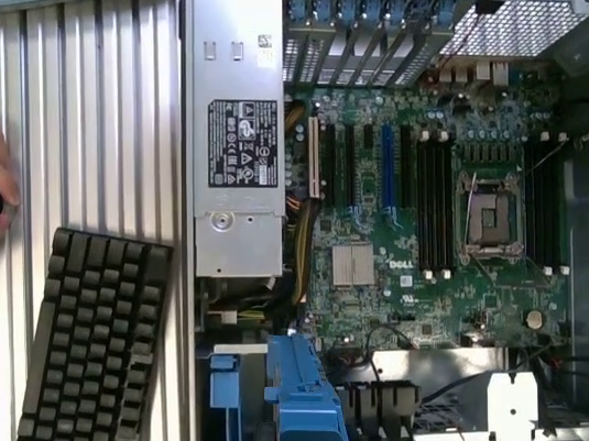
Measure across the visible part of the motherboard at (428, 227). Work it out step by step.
Physical size ≈ 29.0 cm
Opposite edges: (421, 85), (434, 347)
Size in pixels = √((434 - 421)² + (347 - 85)²) = 262 px
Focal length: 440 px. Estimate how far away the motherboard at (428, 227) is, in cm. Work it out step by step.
Distance from the camera = focal length · physical size / size in pixels = 440 · 29.0 / 262 = 48.7 cm
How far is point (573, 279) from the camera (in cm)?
48.1
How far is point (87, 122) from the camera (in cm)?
47.2
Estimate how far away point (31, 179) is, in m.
0.47
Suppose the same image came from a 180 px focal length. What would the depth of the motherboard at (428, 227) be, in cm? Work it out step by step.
Distance from the camera = focal length · physical size / size in pixels = 180 · 29.0 / 262 = 19.9 cm
